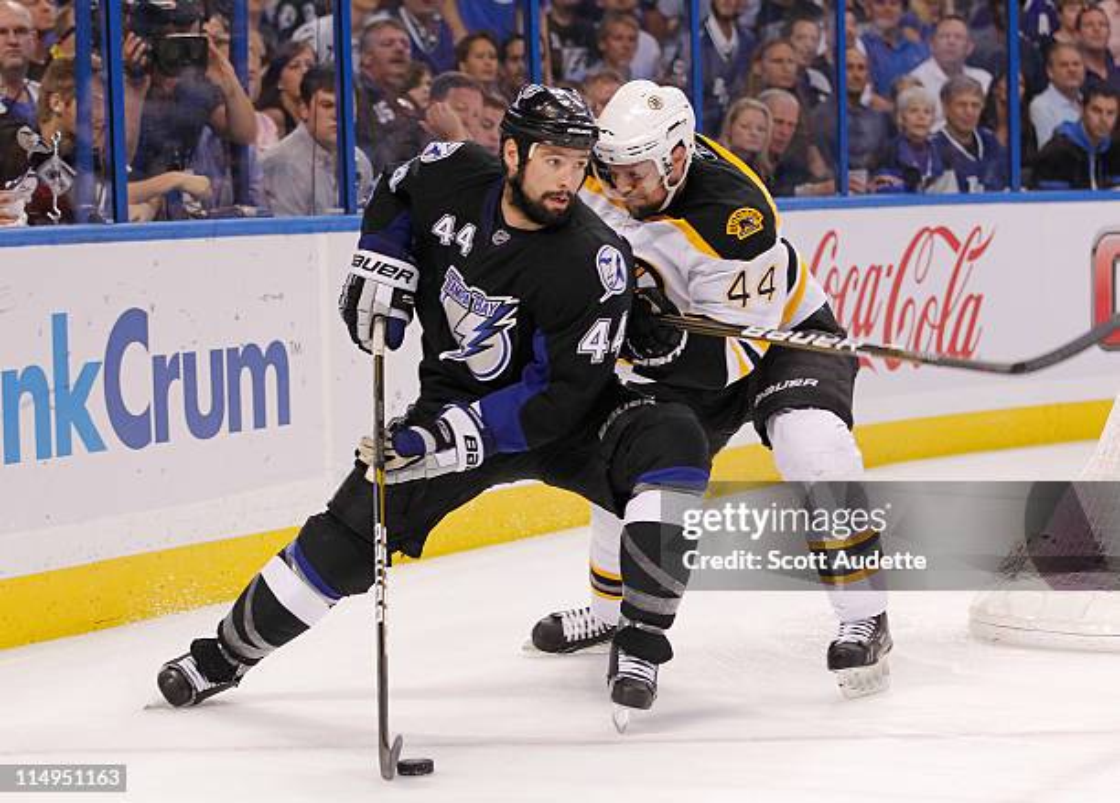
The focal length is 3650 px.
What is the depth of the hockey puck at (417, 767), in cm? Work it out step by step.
Opposite edges: (396, 767), (434, 767)
Physical span ≈ 5.9 cm
Span in pixels = 434 - 396 = 38 px
Depth = focal length * physical span / span in pixels = 3650 * 5.9 / 38 = 566.7 cm
